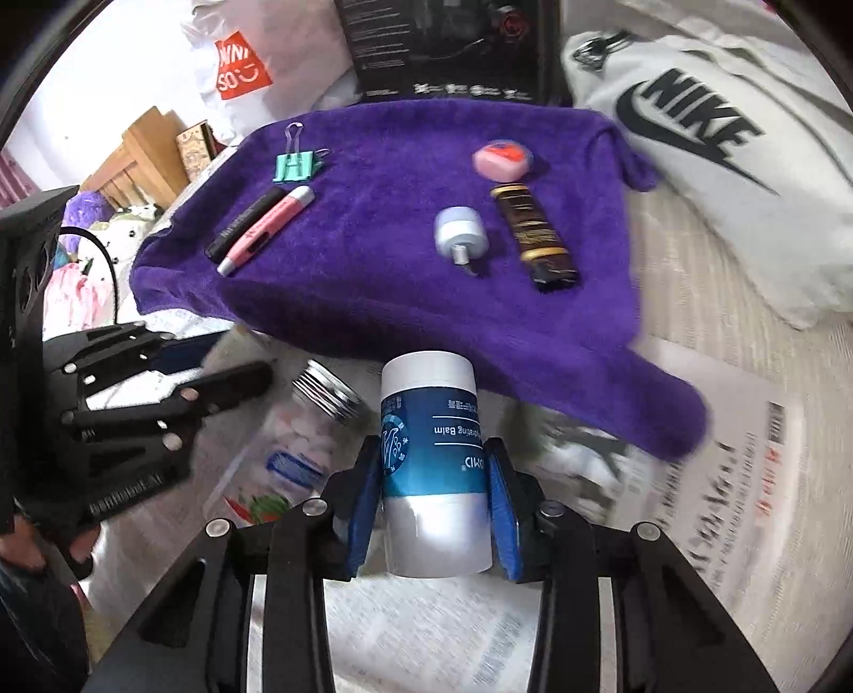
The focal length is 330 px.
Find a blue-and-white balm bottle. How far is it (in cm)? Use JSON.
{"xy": [433, 487], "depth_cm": 9.1}
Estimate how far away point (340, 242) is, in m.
0.185
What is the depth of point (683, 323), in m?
0.139
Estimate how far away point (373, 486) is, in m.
0.094
